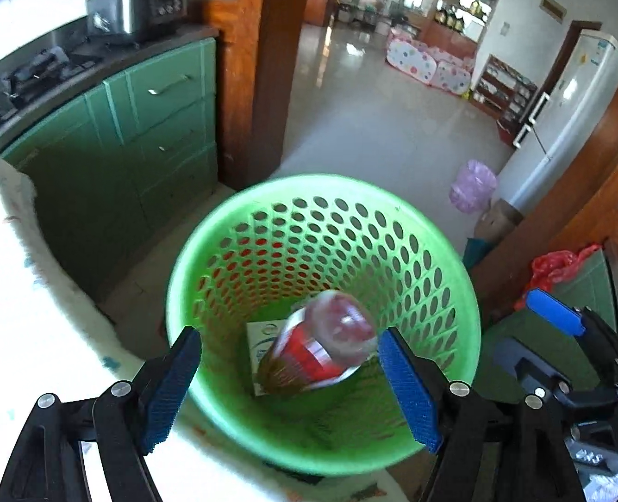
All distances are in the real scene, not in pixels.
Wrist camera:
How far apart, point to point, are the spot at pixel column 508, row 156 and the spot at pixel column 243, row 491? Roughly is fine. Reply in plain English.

3240 mm or so.

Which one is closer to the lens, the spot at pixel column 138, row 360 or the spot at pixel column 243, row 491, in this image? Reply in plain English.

The spot at pixel column 243, row 491.

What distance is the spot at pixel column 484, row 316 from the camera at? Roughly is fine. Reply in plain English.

Somewhere near 990 mm.

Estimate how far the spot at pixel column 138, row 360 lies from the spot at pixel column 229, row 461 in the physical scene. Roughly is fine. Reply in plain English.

I get 107 mm.

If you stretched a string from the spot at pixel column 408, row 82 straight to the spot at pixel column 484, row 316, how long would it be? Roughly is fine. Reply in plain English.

Best guess: 2844 mm.

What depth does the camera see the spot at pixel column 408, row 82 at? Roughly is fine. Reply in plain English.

Close to 2738 mm.

